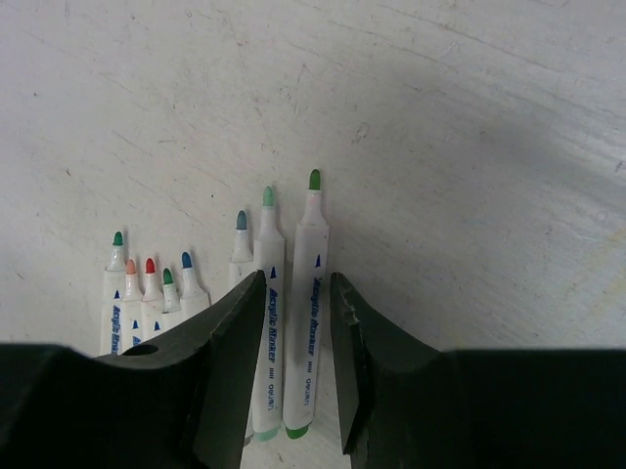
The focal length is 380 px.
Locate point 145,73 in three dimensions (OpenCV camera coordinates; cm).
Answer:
(-7.7, -7.7, 17.5)

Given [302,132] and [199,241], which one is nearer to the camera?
[302,132]

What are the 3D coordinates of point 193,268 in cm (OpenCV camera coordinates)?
(-5.7, 1.3, 18.1)

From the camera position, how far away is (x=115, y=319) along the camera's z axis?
20.7 cm

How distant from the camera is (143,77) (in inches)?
6.90

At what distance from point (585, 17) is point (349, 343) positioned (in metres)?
0.109

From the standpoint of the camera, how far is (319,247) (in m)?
0.149

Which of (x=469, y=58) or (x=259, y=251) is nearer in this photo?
(x=469, y=58)

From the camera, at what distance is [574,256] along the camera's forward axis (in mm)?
115

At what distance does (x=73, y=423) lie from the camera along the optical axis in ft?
0.113

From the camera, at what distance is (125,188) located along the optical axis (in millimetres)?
193

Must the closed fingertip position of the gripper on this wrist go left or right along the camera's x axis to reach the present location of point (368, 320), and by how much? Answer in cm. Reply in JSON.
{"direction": "right", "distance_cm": 2.0}

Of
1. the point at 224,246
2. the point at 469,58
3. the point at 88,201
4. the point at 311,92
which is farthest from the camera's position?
the point at 88,201

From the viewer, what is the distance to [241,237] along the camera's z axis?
16.6 cm

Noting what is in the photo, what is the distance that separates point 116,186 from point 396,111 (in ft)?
0.479

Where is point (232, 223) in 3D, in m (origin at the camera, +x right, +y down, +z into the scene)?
(-0.036, -0.007, 0.168)

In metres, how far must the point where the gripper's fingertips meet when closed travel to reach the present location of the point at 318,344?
0.030

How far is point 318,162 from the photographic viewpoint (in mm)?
145

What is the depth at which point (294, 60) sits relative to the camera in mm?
142

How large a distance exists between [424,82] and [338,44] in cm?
3.4

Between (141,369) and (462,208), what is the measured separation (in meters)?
0.111

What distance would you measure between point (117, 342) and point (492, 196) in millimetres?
202

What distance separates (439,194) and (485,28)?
51 mm

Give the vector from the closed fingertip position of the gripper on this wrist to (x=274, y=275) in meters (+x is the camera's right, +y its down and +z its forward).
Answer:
(-0.010, -0.002, 0.007)

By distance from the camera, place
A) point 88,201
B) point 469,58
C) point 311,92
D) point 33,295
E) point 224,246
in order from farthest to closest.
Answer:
1. point 33,295
2. point 88,201
3. point 224,246
4. point 311,92
5. point 469,58

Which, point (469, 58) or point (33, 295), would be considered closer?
point (469, 58)

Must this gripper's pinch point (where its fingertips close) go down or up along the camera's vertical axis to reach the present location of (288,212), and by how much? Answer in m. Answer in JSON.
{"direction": "up", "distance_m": 0.028}
